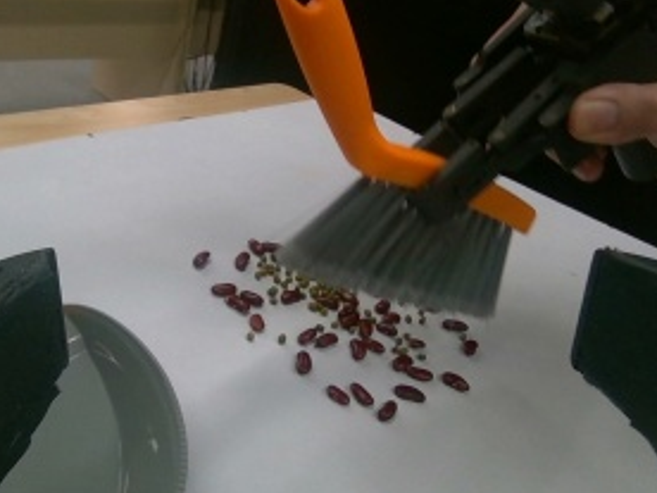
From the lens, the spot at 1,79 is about 139 centimeters away.
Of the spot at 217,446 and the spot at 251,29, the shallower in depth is the spot at 217,446.
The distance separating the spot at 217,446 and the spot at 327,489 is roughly 5 centimeters.
